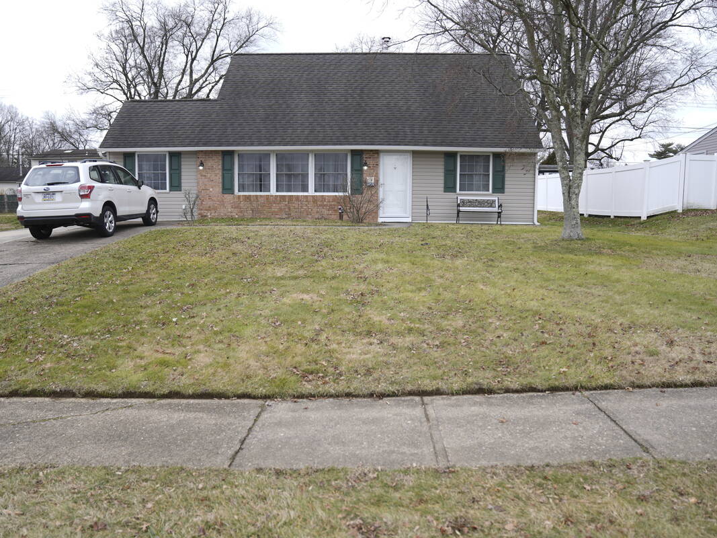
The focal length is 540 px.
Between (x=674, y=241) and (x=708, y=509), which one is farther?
(x=674, y=241)

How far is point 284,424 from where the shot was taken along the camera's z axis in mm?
4307

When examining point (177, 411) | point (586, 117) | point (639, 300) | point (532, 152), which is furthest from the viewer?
point (532, 152)

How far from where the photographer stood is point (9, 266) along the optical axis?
31.9 ft

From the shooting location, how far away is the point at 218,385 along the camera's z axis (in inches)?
202

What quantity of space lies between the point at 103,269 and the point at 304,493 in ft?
23.8

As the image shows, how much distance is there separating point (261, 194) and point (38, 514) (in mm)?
16639

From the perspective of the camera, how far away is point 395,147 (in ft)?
60.1

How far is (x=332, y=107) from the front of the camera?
20048mm

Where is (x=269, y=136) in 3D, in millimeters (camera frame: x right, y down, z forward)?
(-3161, -4664, 18933)

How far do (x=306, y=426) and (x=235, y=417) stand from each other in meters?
0.66

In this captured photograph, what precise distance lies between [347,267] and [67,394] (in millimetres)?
4986

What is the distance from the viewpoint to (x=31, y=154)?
62.6m

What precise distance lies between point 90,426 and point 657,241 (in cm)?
1283

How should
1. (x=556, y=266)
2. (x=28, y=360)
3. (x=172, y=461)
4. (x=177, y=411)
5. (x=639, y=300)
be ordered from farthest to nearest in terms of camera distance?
(x=556, y=266)
(x=639, y=300)
(x=28, y=360)
(x=177, y=411)
(x=172, y=461)

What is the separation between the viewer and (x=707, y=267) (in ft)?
31.3

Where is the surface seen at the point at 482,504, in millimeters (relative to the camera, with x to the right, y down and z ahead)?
(700, 1331, 3059)

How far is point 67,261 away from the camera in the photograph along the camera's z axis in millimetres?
9676

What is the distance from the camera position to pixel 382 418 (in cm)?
440

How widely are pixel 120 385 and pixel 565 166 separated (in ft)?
35.4

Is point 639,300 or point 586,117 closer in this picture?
point 639,300

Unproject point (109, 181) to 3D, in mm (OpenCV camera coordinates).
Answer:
(-6037, -2129, 12945)

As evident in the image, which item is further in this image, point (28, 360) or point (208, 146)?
point (208, 146)
